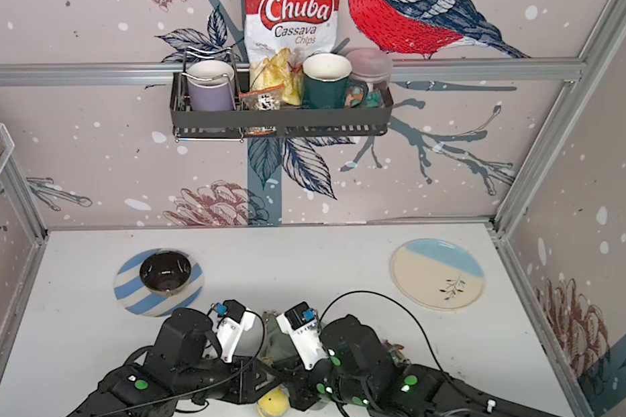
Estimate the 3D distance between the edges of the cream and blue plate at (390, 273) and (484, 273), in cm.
21.9
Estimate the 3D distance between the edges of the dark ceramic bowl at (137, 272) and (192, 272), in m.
0.120
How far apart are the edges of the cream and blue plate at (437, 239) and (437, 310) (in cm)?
19.2
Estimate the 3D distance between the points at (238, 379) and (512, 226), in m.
0.927
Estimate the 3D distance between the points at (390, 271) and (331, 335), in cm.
55.7
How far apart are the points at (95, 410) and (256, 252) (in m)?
0.695
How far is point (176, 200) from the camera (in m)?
1.224
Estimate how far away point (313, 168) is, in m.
1.196
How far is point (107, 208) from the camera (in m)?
1.239
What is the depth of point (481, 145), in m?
1.136
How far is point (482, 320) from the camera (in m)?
1.073
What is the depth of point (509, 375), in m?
0.973
